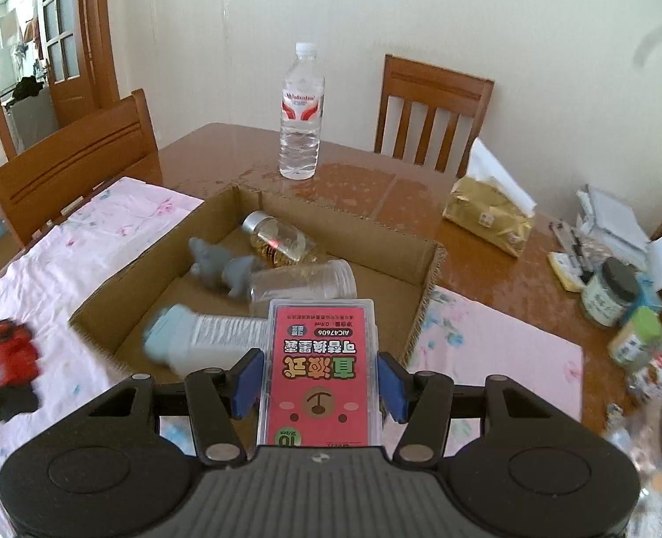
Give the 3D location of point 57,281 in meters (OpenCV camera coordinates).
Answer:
(-0.360, 0.012, 0.319)

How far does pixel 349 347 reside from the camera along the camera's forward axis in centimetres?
14.1

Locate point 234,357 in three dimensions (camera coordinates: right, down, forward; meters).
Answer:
(-0.064, 0.058, 0.205)

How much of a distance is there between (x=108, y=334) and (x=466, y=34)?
4.007 ft

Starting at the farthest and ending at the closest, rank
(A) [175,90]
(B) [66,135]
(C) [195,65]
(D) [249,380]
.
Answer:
(A) [175,90], (C) [195,65], (B) [66,135], (D) [249,380]

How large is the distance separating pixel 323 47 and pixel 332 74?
0.385ft

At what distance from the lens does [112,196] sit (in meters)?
0.461

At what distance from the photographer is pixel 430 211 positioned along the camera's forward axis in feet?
1.581

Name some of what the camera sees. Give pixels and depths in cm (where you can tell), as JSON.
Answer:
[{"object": "water bottle", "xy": [301, 112]}, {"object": "box", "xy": [424, 283]}, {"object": "flat red card case", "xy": [323, 371], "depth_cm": 13.4}, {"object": "gold tissue pack", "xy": [490, 217], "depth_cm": 41.5}]

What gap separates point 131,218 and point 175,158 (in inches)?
8.04

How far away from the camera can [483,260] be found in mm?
410

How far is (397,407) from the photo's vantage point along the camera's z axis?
3.90 inches

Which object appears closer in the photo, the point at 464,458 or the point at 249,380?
the point at 464,458

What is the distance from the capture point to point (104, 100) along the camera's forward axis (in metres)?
1.456

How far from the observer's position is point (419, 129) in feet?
3.545

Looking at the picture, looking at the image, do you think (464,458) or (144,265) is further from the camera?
(144,265)

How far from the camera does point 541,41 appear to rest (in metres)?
0.712

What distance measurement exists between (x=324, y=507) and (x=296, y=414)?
85mm
